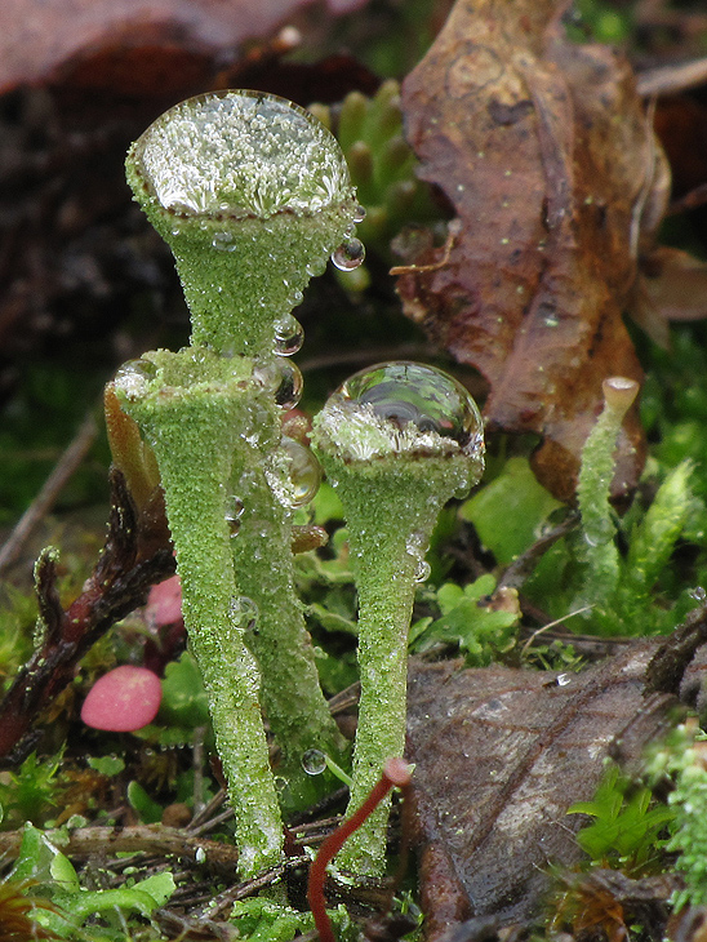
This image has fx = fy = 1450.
(1) how far between the short lichen podetium at (201, 537) and the funnel-shaped lichen cup at (243, 209)
Solution: 0.8 cm.
(2) What's the depth to the lichen cup rim at (236, 151)?
A. 5.1 cm
B. 3.4 cm
Solution: B
(3) what is distance of the cup lichen at (387, 540) to the camera
A. 3.6 cm
B. 15.6 cm
C. 7.5 cm
D. 1.7 cm
Solution: A
(4) How far does the short lichen podetium at (201, 537) lie from the point of view of this shot?
A. 2.1 cm
B. 3.6 cm
C. 1.2 cm
Solution: B
(5) From where this photo was taken, how far away is the dried brown leaf at (514, 773)?
A. 5.6 cm
B. 4.0 cm
C. 2.8 cm
Solution: B
(6) From this vantage point, how far off is the funnel-shaped lichen cup at (243, 209)?
Solution: 3.4 cm.
(7) Tell me if the point at (419, 631) is nearer to the camera than 2 cm.
A. Yes
B. No
Solution: B
